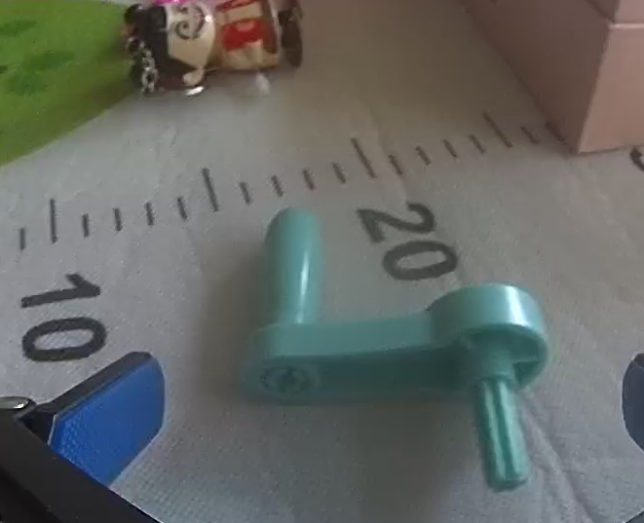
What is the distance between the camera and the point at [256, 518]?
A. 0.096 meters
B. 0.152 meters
B. 0.152 meters
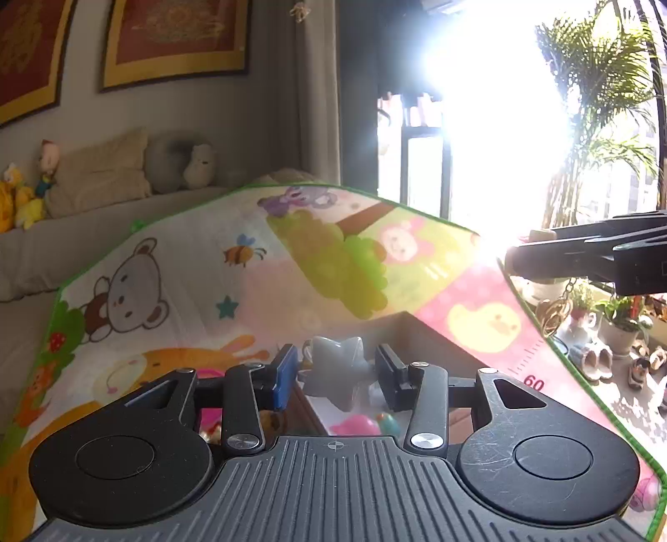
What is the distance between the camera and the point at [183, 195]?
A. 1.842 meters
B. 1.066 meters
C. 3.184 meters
B. 1.066 meters
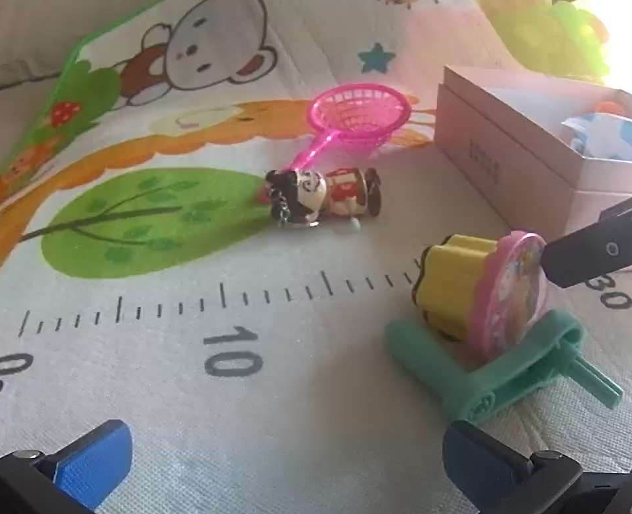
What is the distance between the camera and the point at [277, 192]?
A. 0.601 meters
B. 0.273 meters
B. 0.273 meters
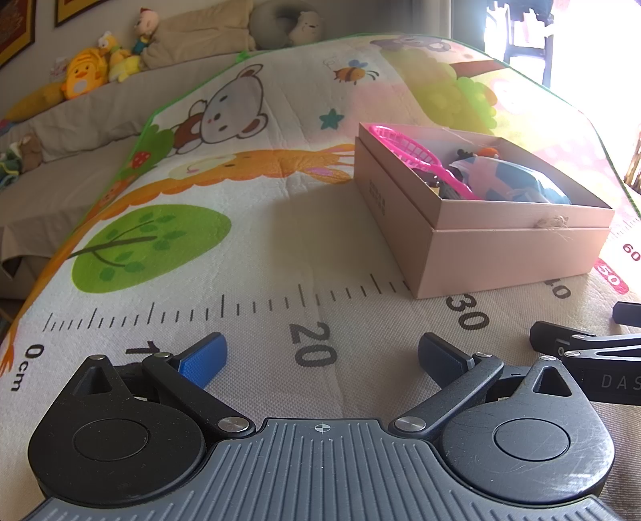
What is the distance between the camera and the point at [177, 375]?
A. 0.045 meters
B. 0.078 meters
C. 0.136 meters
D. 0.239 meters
B. 0.078 meters
